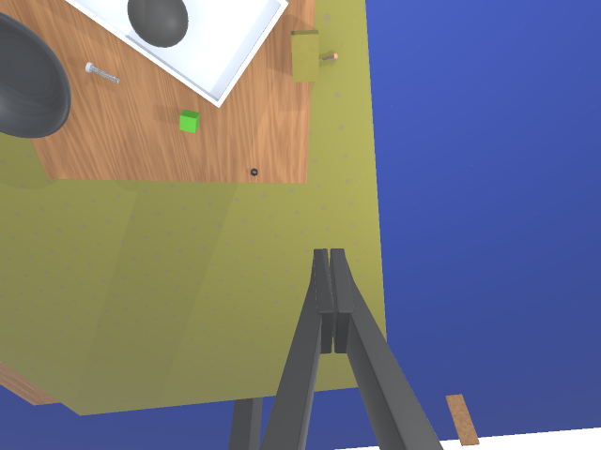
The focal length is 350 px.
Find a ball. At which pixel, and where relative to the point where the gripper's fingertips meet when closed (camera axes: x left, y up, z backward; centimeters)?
(159, 21), offset (14.9, 21.7, -19.9)

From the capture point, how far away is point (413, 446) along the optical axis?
7.8cm

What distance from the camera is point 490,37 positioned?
126.0cm

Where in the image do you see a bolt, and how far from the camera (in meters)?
(331, 56), 0.413 meters

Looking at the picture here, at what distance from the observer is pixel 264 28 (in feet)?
1.294

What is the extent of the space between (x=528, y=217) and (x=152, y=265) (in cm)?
187.0

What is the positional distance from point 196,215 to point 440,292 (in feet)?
6.515

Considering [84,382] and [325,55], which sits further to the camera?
[84,382]

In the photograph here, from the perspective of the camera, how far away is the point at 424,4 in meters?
1.192

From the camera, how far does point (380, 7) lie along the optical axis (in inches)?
47.07

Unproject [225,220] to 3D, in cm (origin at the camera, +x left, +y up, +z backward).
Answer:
(12.4, 0.7, -57.8)

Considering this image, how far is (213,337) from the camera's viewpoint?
2.622ft

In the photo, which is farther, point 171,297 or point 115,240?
point 171,297

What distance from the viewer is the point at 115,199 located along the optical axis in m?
0.547

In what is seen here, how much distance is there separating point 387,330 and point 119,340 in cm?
200.1

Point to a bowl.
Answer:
(30, 83)

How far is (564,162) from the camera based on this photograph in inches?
62.97

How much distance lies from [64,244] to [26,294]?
0.191 m

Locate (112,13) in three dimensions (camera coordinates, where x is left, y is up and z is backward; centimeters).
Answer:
(20.8, 23.3, -38.3)

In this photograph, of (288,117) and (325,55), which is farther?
(288,117)

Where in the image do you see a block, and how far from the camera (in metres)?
[305,55], 0.395 metres
